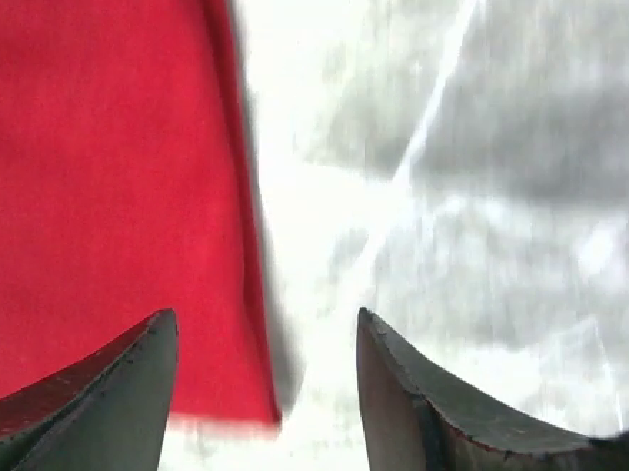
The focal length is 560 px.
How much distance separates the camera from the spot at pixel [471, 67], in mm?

173

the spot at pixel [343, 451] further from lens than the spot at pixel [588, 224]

Yes

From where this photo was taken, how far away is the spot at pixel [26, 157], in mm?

211

